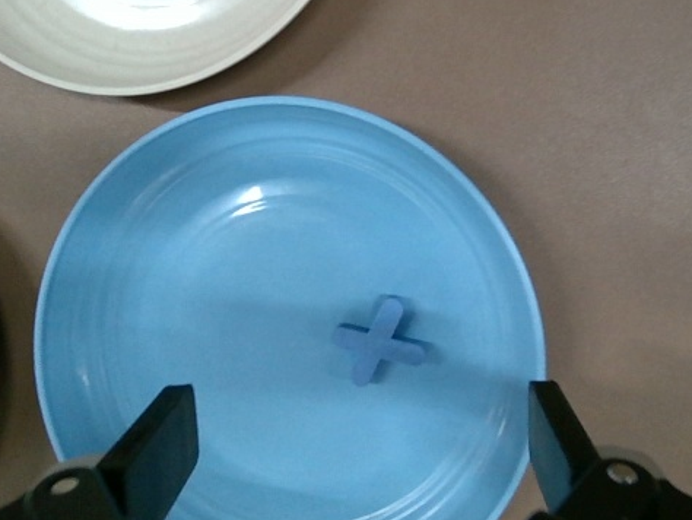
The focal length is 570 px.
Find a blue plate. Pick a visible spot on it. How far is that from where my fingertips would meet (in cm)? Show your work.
Where the fingertips would meet: at (362, 390), depth ≈ 16.4 cm
Blue plate: at (278, 254), depth ≈ 23.4 cm
Forward = object depth − fingertip depth = 23.4 − 16.4 = 7.0 cm
Right of the fingertips ≈ -4.0 cm
Down from the fingertips ≈ -3.1 cm
Total distance = √(forward² + right² + down²) = √(7.0² + (-4.0)² + (-3.1)²) = 8.6 cm
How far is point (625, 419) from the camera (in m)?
0.224
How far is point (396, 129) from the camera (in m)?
0.203
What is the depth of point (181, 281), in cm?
23.8
